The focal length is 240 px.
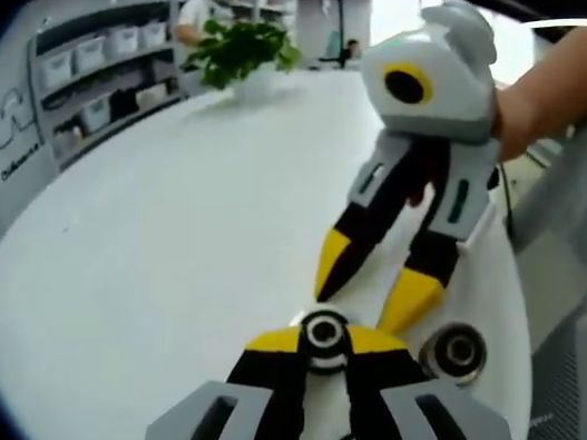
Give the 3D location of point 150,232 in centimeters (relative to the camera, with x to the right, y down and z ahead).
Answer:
(-16.2, 1.4, 23.4)

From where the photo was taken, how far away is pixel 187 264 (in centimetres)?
19.4

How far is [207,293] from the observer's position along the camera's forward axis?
0.170 metres

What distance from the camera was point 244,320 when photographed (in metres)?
0.151

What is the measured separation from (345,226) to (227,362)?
0.387 feet

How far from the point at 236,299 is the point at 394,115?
0.165 meters

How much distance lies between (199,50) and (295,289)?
0.737 metres

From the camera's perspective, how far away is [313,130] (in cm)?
41.1

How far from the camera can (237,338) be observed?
0.463 feet

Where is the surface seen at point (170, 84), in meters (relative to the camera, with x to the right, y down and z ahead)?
(-1.413, -1.485, 2.074)

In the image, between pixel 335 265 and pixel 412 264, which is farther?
pixel 335 265

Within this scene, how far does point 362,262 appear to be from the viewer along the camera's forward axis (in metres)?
0.156

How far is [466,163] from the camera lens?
103 mm

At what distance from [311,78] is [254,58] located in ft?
1.925

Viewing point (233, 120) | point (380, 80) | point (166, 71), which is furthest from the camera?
point (166, 71)

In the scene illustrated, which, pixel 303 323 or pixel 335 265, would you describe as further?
pixel 335 265

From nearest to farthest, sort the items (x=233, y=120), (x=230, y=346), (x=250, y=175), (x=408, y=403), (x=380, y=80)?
(x=408, y=403) → (x=380, y=80) → (x=230, y=346) → (x=250, y=175) → (x=233, y=120)

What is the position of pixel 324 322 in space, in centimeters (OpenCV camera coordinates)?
(1.6, 5.7, 12.3)

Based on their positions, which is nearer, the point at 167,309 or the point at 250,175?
the point at 167,309

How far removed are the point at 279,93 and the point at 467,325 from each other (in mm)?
843

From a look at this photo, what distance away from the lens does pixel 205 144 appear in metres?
0.420

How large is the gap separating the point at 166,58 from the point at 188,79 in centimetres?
162.1

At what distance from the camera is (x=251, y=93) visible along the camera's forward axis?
0.652m
